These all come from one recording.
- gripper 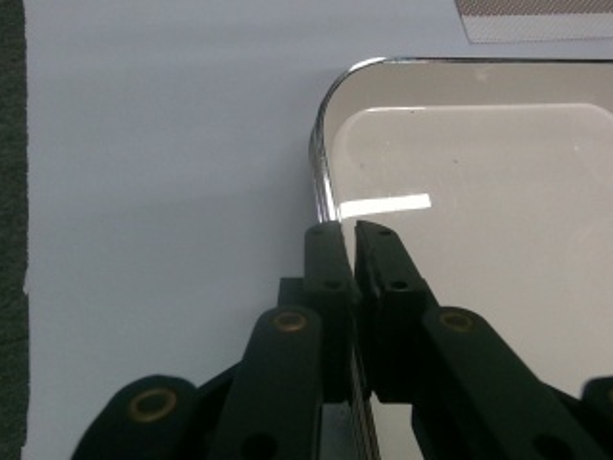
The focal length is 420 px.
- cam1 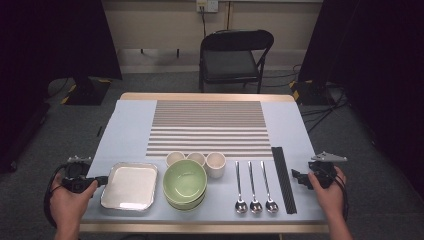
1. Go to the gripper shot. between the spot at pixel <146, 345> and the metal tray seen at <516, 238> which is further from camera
the metal tray seen at <516, 238>
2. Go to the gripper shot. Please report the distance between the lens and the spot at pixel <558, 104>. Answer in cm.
about 17.4 centimeters
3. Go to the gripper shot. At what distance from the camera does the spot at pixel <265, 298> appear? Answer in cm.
about 14.1 centimeters
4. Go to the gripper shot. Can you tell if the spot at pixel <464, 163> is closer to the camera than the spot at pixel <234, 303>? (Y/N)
N
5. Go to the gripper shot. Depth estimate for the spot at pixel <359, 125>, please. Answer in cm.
about 15.4 centimeters
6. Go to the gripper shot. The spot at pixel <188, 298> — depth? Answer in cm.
about 13.7 centimeters
